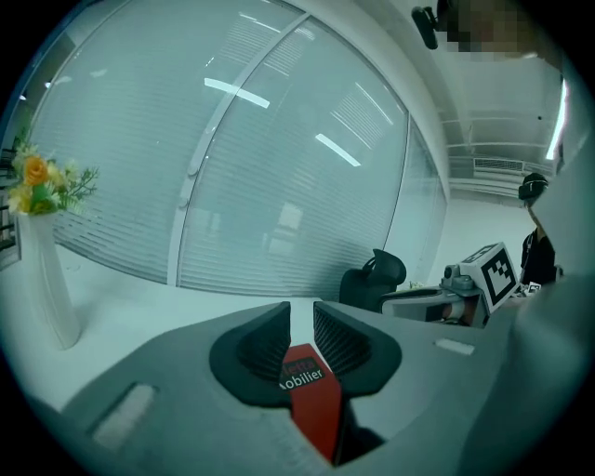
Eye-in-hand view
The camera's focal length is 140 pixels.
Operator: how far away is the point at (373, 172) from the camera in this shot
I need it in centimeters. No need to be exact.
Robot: 69 cm.
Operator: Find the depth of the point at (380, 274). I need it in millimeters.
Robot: 593 mm.
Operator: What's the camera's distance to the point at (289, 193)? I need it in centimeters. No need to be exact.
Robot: 51 cm.
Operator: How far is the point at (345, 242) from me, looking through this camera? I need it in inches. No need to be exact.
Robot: 27 in.
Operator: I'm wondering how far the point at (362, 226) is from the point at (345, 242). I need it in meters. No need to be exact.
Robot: 0.14 m.
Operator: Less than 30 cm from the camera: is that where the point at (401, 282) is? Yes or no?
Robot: No.
